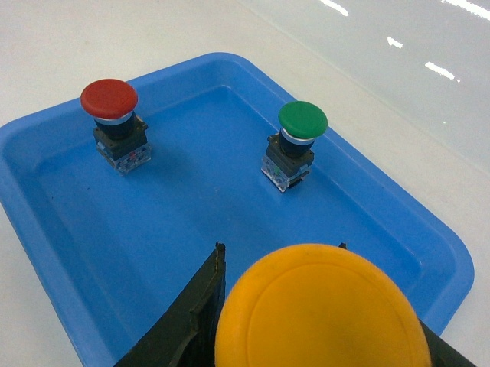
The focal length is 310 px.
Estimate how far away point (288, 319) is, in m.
0.060
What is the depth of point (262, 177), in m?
0.290
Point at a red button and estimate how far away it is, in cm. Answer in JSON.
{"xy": [108, 99], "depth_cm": 21.7}
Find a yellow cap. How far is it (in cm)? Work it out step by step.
Location: (311, 305)
Opposite edges: (224, 305), (409, 305)
Size in the image = 409 - 224 = 185 px
True size ~ 4.0 cm
Depth = focal length * true size / size in the image = 310 * 4.0 / 185 = 6.7 cm
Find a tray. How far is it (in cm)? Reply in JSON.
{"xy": [115, 244], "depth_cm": 23.3}
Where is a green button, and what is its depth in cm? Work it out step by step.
Location: (303, 120)
Opposite edges: (279, 120), (326, 120)
Size in the image = 326 - 279 = 47 px
True size ~ 3.7 cm
Depth = focal length * true size / size in the image = 310 * 3.7 / 47 = 24.4 cm
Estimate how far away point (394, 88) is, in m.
0.394
